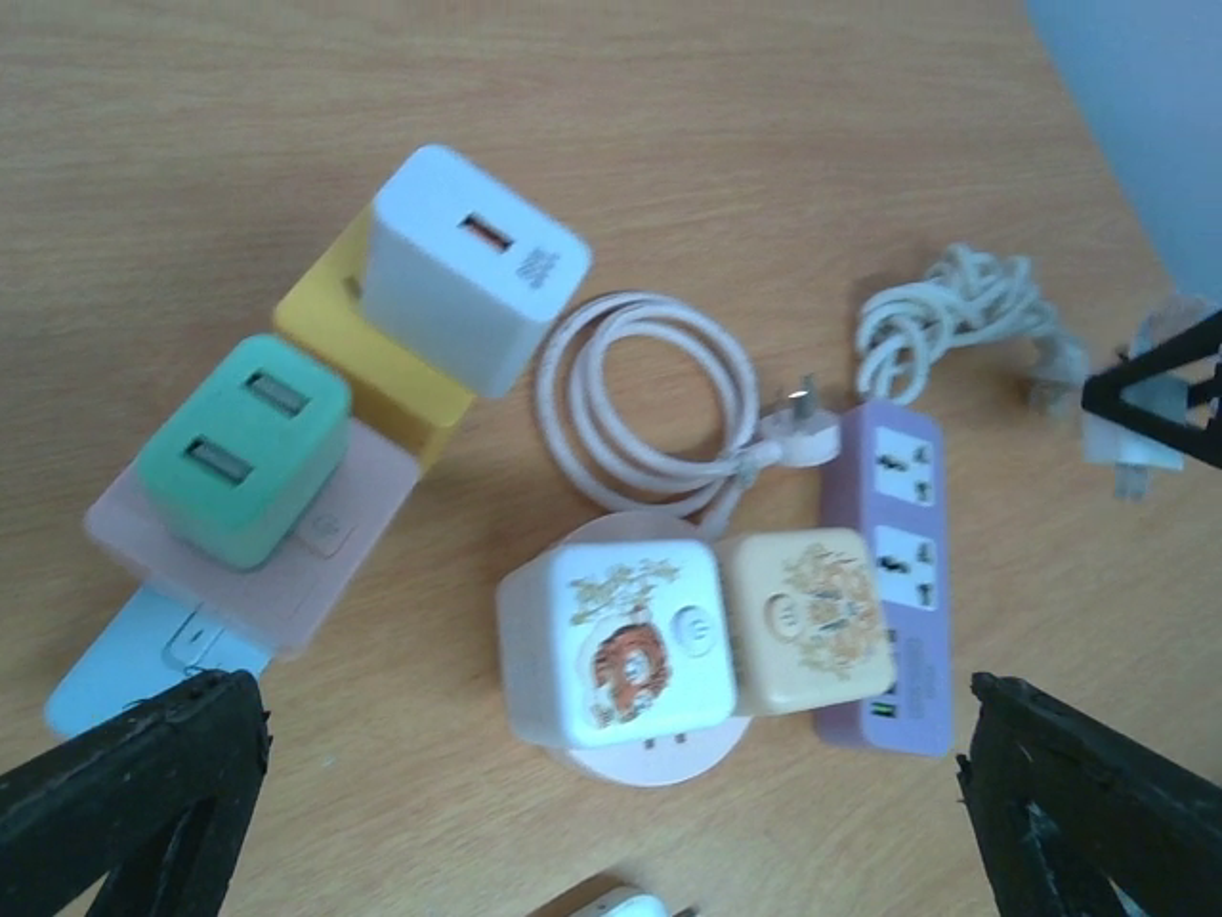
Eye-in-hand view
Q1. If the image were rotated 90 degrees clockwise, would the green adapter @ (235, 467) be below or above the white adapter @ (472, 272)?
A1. above

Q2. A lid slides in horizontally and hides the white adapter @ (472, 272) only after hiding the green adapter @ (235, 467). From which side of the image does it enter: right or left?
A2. left

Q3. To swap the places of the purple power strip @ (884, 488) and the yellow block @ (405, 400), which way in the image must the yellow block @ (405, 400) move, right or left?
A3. right

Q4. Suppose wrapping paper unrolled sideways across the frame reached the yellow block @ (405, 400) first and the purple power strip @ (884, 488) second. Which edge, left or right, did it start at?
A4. left

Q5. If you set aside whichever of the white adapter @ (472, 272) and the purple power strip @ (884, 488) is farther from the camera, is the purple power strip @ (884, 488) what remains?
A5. no

